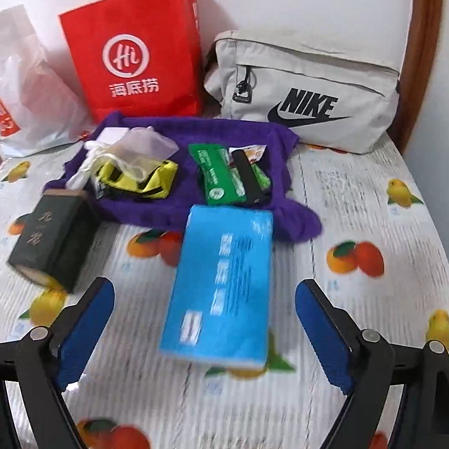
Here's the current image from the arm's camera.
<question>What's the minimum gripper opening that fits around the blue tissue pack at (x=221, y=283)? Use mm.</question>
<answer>around 85mm</answer>
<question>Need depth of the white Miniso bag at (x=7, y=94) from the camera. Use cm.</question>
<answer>around 33.4cm</answer>
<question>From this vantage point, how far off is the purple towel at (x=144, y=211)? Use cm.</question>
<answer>around 31.0cm</answer>
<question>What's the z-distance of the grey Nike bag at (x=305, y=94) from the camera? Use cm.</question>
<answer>around 35.9cm</answer>
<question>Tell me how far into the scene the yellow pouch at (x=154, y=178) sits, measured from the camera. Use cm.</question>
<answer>around 34.4cm</answer>
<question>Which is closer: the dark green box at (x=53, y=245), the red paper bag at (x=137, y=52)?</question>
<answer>the dark green box</answer>
